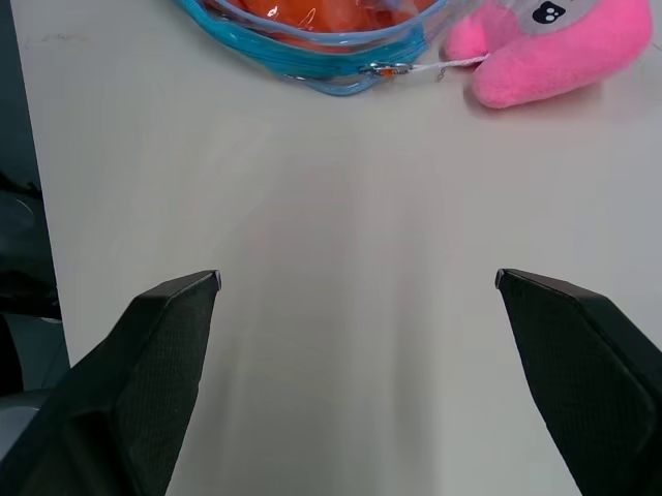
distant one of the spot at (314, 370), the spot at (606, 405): spot at (314, 370)
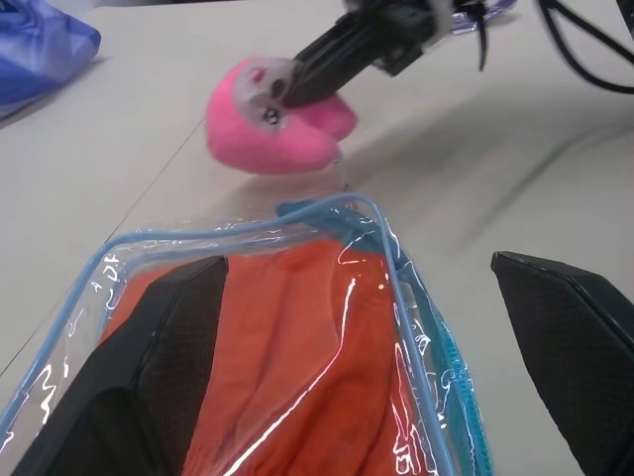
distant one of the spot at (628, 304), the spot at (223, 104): spot at (223, 104)
